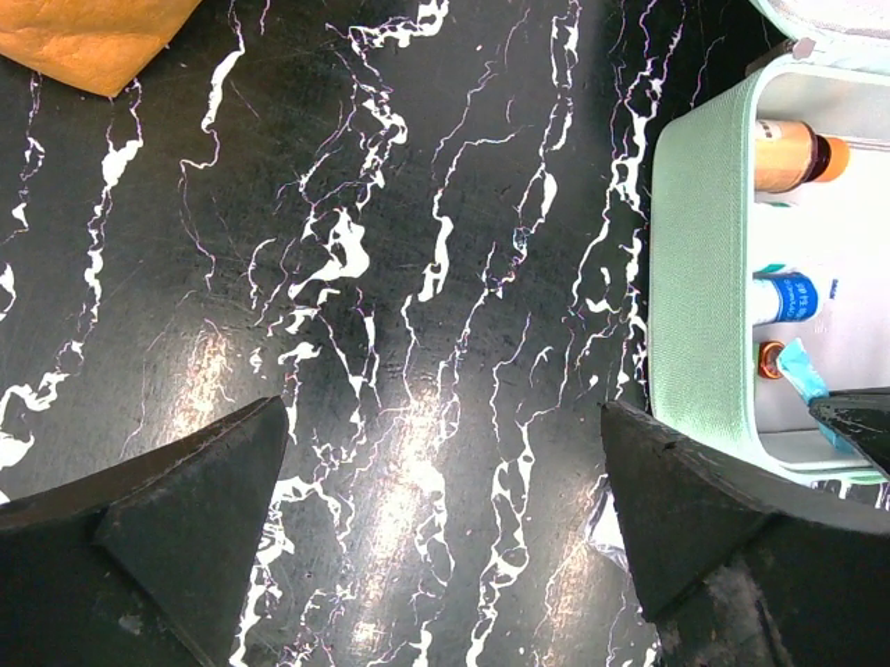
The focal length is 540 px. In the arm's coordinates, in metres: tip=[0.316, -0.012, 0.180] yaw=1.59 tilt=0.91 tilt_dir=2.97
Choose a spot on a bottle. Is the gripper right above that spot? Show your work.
Bottle: at (793, 156)
Going straight down, the gripper lands at: (369, 376)
Error right in the image ≈ 0.244 m
Error up in the image ≈ 0.135 m
Image right, in the arm's axes = (cos(yaw), sin(yaw)) = (cos(1.59), sin(1.59)) = (-0.019, 1.000)
Image up, in the arm's axes = (-sin(yaw), cos(yaw)) = (-1.000, -0.019)
Move = error right * image right + error up * image up = 0.244 * (-0.019, 1.000) + 0.135 * (-1.000, -0.019) = (-0.140, 0.241) m
Target = tip + move = (0.316, -0.012) + (-0.140, 0.241) = (0.176, 0.229) m
Distance to move = sqrt((-0.140)^2 + 0.241^2) = 0.279 m
Lined up (within 0.02 m)? 0.279 >= 0.02, so no
